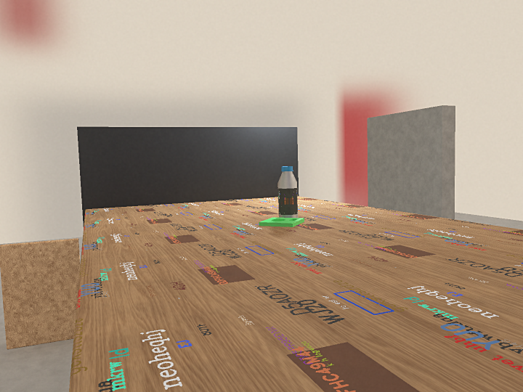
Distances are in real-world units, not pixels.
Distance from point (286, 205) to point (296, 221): 0.085 m
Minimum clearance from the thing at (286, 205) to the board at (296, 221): 0.009 m
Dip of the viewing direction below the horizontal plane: 5°
